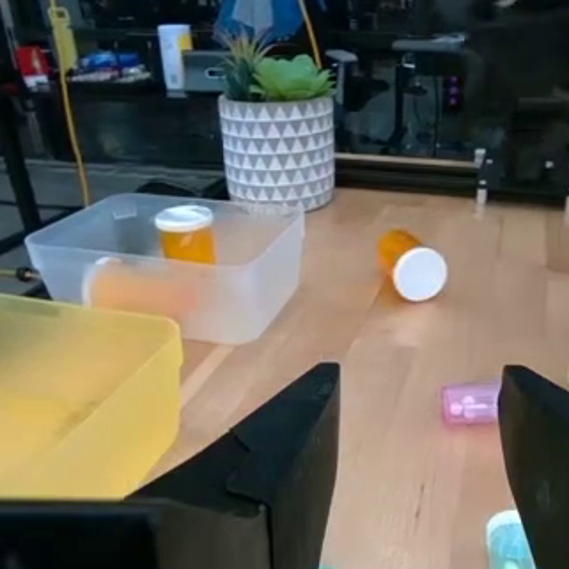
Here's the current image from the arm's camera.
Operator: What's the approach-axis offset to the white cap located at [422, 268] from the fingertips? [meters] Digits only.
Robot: 0.351
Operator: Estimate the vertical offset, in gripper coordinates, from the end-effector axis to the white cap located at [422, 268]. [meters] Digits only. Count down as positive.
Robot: 0.085
